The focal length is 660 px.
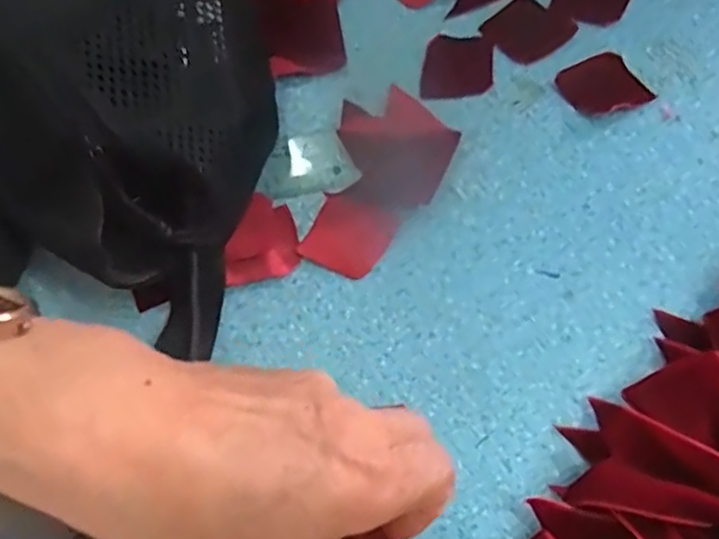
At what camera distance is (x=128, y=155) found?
253 millimetres

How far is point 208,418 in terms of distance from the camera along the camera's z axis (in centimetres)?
18.3

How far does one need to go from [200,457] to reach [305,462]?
30mm

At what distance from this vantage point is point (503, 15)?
1.085ft

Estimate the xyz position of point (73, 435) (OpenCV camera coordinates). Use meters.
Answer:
(-0.073, 0.042, 0.169)

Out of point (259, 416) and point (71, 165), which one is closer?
point (259, 416)

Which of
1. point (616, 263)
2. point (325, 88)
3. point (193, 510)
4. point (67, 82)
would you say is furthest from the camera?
point (325, 88)

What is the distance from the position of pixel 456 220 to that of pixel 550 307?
0.055 metres

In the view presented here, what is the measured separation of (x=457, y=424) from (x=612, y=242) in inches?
4.16

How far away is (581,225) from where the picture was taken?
0.964ft

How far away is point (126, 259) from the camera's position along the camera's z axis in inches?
10.44

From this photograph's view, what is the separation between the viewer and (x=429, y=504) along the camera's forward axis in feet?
0.707

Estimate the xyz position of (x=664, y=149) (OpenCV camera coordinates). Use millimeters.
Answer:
(140, -55, 303)

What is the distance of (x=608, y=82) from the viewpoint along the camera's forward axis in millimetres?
313

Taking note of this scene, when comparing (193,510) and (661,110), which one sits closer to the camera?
(193,510)

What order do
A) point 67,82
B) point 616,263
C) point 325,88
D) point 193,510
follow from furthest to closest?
point 325,88 → point 616,263 → point 67,82 → point 193,510

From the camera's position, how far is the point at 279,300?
0.286 meters

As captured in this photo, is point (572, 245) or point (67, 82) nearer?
point (67, 82)

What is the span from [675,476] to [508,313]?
0.087 meters

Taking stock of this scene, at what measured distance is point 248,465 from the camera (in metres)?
0.181

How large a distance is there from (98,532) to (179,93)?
0.531 ft

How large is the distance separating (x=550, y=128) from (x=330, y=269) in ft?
0.406

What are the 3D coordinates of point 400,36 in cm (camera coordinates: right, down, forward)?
(2.0, -11.6, 32.9)
